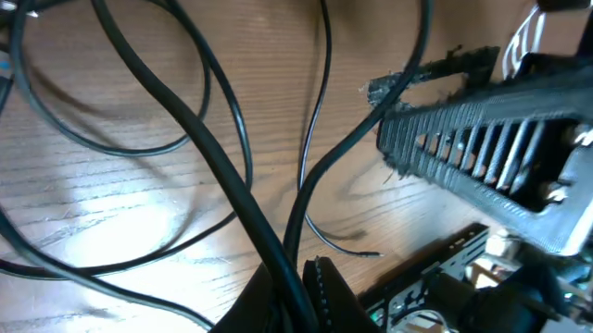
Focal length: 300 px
**From this vantage point, how far off is pixel (140, 138), in centimeters? Number only.**
20.3

**how far away is pixel (559, 285) from the camera in this shot
Measure in centimeters. Number only.**
35.5

**What's the distance to pixel (404, 244) from the camera position, in centimeters? Number only.**
43.8

**Is it pixel (205, 289) or pixel (84, 188) that's closer to the camera?**
pixel (84, 188)

